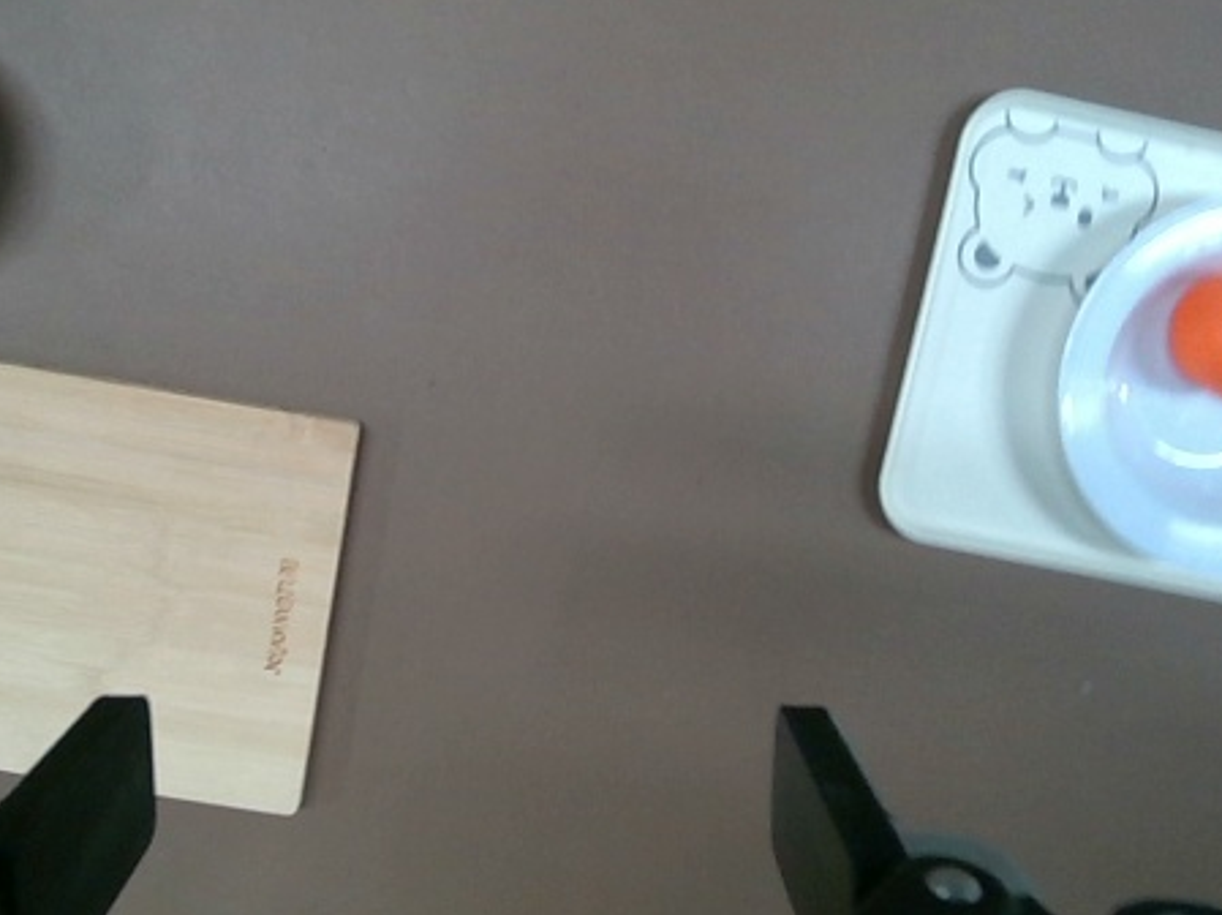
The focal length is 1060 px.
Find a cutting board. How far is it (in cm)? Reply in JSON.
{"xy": [91, 537], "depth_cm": 60.4}
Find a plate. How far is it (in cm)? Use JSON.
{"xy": [1215, 483], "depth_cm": 63.2}
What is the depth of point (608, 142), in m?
0.605
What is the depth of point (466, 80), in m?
0.599
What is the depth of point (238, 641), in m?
0.612
